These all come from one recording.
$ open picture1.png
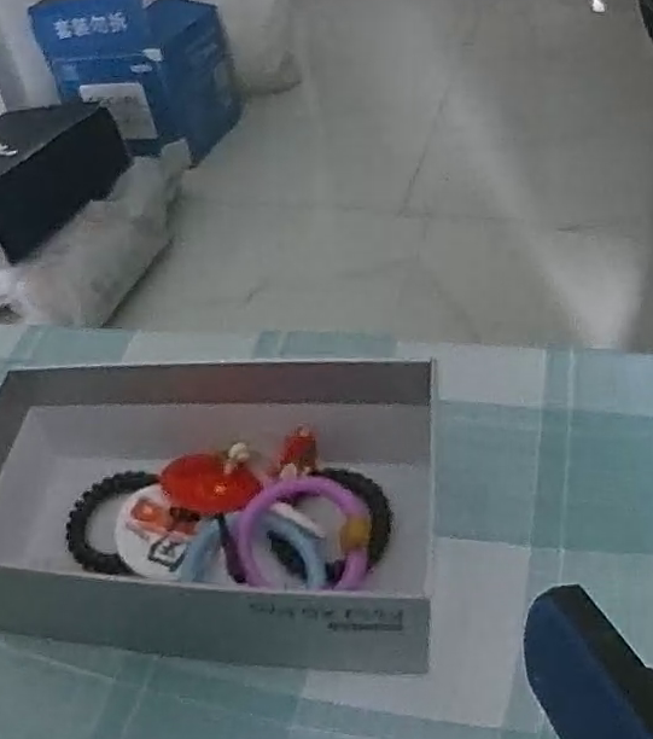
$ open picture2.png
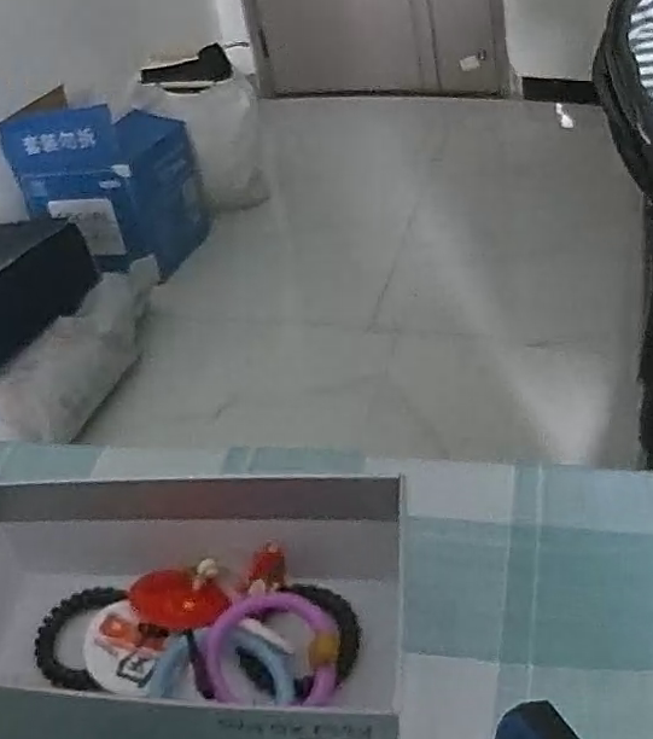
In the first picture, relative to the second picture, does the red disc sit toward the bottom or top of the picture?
Top.

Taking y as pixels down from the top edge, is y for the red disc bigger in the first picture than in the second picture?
No.

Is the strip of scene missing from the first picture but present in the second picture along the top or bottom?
Top.

